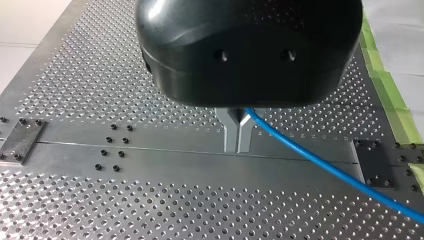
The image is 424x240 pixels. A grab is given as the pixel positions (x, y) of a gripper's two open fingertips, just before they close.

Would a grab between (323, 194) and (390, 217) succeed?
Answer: No

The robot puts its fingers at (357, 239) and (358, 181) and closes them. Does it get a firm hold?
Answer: Yes

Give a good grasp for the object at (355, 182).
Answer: [[352, 223], [363, 194]]

